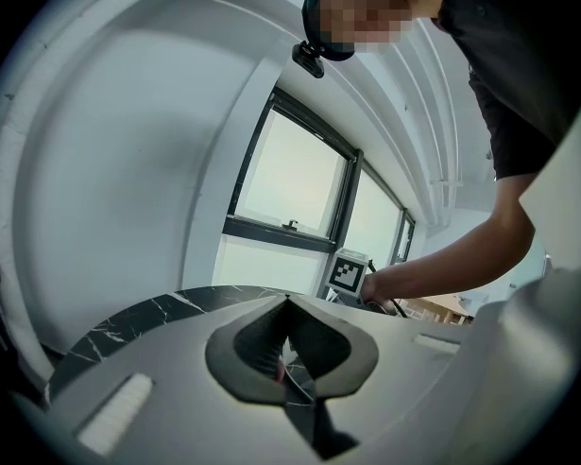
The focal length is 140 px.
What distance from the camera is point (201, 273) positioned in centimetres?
39.4

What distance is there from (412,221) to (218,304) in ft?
11.553

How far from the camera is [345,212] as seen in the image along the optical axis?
3.683ft

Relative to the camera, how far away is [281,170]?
33.97 inches

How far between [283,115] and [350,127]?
52.0 cm

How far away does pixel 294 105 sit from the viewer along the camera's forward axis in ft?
2.408

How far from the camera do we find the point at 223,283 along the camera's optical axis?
0.791 meters

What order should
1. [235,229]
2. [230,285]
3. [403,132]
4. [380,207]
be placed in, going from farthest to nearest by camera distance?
[380,207]
[403,132]
[235,229]
[230,285]

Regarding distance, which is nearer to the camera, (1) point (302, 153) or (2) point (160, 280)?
(2) point (160, 280)

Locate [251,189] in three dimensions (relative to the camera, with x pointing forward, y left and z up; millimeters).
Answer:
(794, 226, 251)

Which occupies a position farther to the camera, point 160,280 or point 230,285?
point 230,285

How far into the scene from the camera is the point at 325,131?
34.83 inches

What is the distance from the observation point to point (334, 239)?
1145 mm

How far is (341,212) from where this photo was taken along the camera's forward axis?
113.1cm

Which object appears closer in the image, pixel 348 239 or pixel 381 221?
pixel 348 239

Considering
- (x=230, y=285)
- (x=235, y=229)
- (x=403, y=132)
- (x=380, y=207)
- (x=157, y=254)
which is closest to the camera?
(x=157, y=254)

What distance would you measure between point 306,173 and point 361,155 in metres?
0.605

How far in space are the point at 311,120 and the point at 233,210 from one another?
2.589 feet

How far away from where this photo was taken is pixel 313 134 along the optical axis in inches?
33.44

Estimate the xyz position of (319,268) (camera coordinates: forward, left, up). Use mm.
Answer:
(1201, -252, -314)

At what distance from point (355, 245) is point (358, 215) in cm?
31.9

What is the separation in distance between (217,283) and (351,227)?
122.9cm

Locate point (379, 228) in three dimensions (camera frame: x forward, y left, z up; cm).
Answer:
(169.8, -116.0, 4.8)
